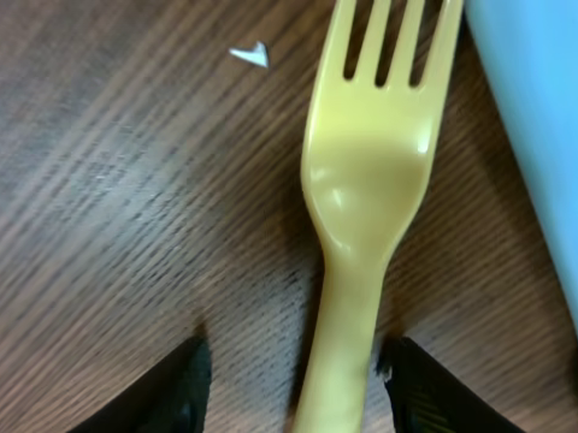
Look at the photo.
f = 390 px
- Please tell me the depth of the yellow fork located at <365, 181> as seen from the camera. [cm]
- 8 centimetres
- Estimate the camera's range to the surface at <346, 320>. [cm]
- 8 centimetres
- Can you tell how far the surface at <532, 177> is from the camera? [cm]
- 8 centimetres
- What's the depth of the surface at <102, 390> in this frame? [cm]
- 11 centimetres
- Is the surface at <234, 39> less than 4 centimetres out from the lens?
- no
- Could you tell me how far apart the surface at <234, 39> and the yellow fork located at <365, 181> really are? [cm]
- 4 centimetres
